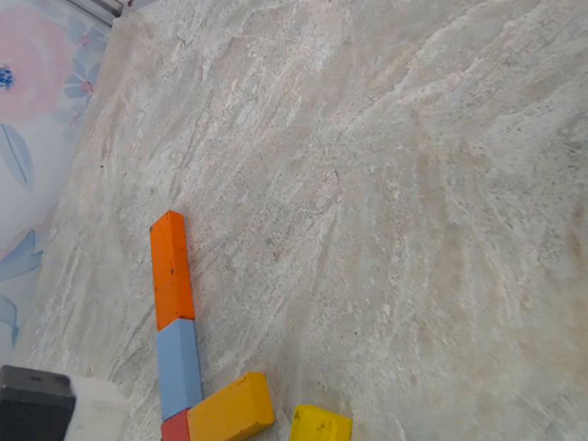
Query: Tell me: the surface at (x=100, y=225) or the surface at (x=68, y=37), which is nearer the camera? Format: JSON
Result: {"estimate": "surface at (x=100, y=225)"}
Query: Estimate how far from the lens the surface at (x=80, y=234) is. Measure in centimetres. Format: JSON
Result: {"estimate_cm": 53.3}
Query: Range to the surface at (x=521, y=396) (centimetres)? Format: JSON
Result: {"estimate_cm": 19.9}
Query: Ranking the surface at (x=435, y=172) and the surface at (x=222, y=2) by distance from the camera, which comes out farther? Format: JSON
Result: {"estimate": "surface at (x=222, y=2)"}
